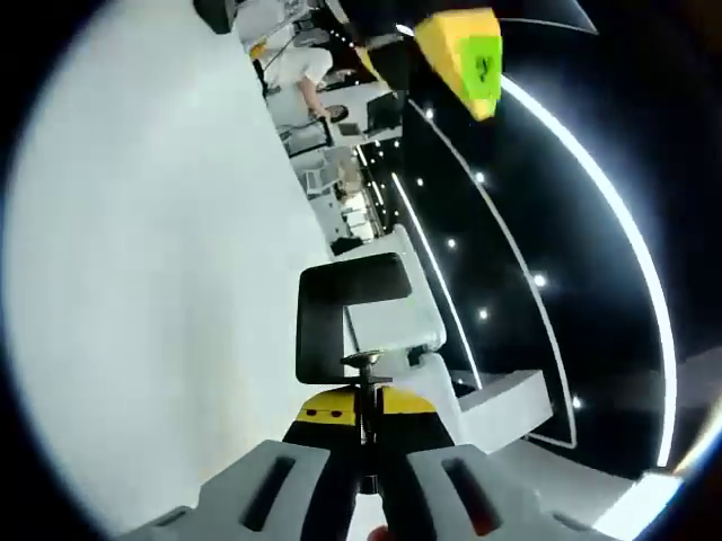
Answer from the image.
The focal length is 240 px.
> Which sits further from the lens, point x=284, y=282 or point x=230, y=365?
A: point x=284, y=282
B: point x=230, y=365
A
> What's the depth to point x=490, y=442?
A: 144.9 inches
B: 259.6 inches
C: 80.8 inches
C
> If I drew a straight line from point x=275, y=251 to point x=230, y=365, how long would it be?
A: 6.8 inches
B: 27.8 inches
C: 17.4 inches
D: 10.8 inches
A
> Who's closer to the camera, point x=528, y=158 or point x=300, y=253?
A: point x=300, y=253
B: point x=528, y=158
A
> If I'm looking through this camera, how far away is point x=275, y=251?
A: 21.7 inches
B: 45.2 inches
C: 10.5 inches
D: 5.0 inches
C
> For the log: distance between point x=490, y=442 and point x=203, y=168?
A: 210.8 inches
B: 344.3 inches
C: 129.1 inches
C
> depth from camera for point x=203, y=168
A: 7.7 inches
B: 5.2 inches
B
